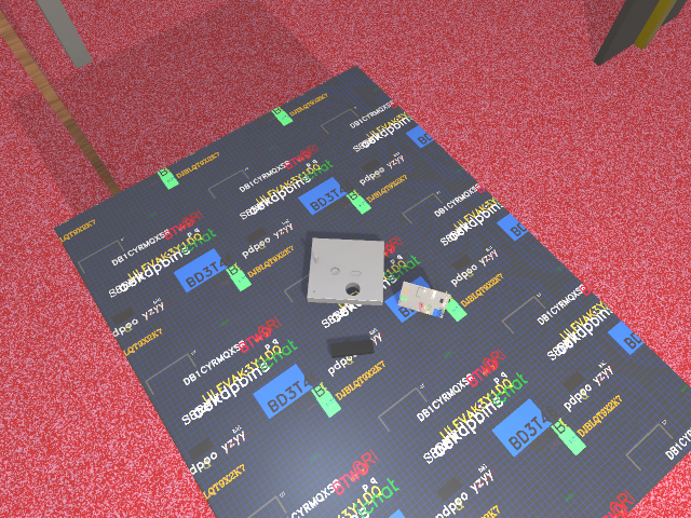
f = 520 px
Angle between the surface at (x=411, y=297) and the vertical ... 16°
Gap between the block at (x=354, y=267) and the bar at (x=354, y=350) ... 7.3 cm
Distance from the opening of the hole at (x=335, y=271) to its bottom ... 0.6 cm
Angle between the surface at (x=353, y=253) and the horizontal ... 0°
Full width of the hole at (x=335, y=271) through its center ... 1.8 cm
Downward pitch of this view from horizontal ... 63°
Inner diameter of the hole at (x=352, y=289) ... 2.8 cm
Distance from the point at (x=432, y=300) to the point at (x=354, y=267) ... 16.6 cm
